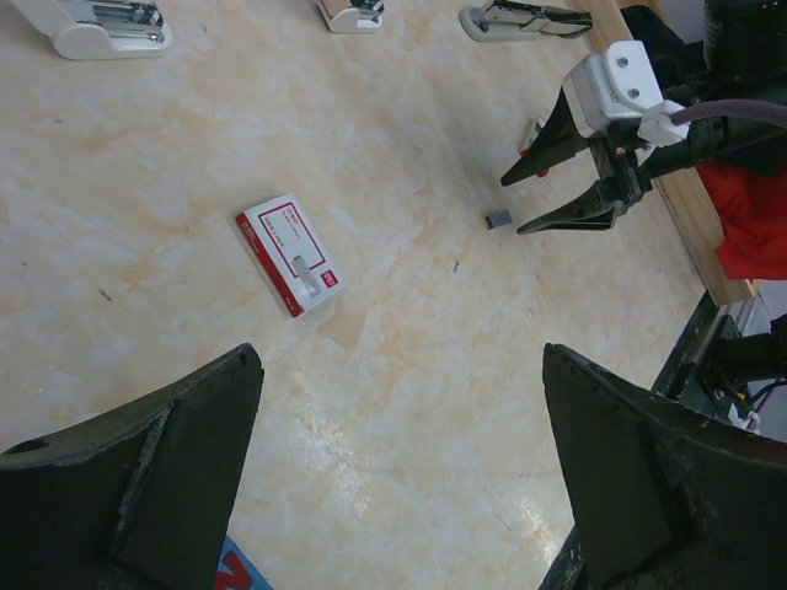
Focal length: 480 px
* **the small red-edged box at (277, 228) ahead of fingertips along the gripper's pointing direction (metres):** 0.132
* **the stapler at (86, 30) forward separation from fingertips along the approach axis (metres):** 0.173
* **side offset from the gripper to the stapler at (86, 30) (metres; count right as positive):** -0.160
